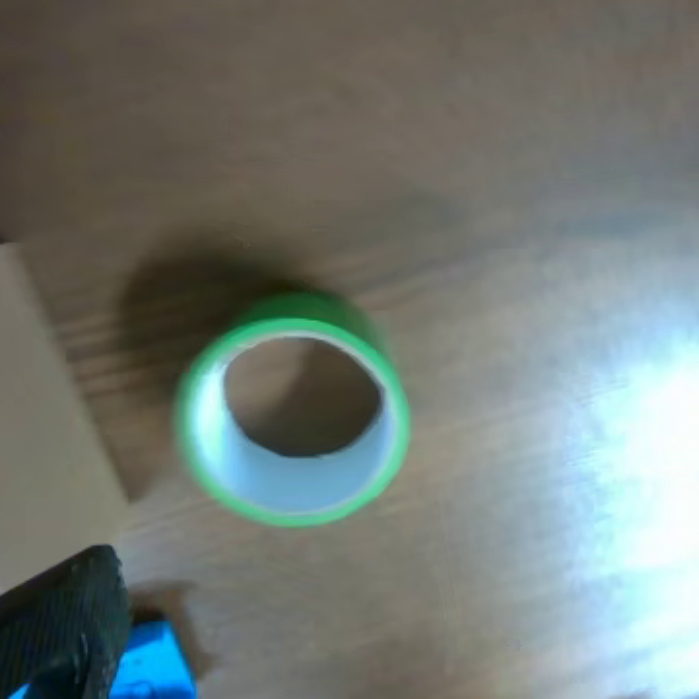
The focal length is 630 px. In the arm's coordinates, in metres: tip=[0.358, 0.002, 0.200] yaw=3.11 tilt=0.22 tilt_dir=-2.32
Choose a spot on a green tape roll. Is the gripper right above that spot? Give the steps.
Green tape roll: at (290, 492)
Where the gripper would land: (371, 305)
Offset right in the image: about -0.039 m
Offset up in the image: about -0.078 m
Image right, in the arm's axes = (cos(yaw), sin(yaw)) = (cos(3.11), sin(3.11)) = (-1.000, 0.032)
Image up, in the arm's axes = (-sin(yaw), cos(yaw)) = (-0.032, -1.000)
Move = offset right * image right + offset up * image up = -0.039 * (-1.000, 0.032) + (-0.078) * (-0.032, -1.000) = (0.041, 0.077) m
Goal = tip + move = (0.358, 0.002) + (0.041, 0.077) = (0.399, 0.079) m
Length of the move = sqrt(0.041^2 + 0.077^2) = 0.087 m
Lined up (within 0.02 m)? 0.087 >= 0.02, so no
